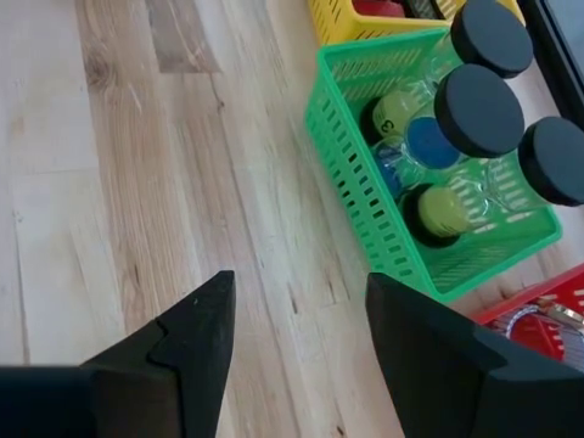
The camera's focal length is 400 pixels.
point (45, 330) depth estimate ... 18.2cm
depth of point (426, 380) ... 7.6cm
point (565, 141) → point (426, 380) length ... 17.9cm
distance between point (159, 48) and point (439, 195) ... 20.4cm
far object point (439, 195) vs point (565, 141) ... Point (439, 195)
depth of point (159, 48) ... 25.0cm
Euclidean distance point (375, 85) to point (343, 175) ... 7.7cm
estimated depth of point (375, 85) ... 27.8cm
